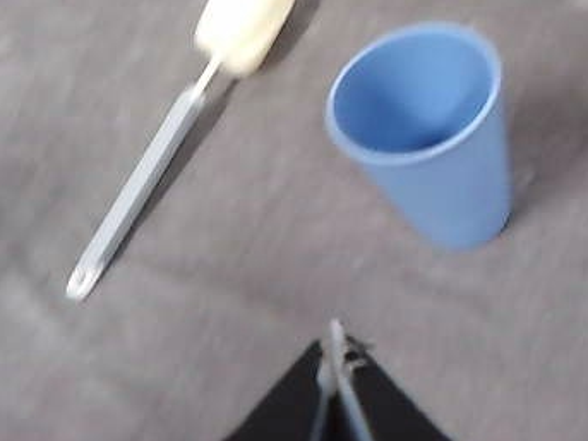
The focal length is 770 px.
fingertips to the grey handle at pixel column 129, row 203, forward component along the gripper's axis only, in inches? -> 14.7
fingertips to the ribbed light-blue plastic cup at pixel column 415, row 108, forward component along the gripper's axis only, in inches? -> 11.3
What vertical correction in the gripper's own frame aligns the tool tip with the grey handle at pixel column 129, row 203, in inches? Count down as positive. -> 4.4
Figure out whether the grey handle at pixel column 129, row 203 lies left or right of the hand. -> left
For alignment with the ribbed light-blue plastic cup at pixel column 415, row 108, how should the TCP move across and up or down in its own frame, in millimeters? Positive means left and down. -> -43, 25
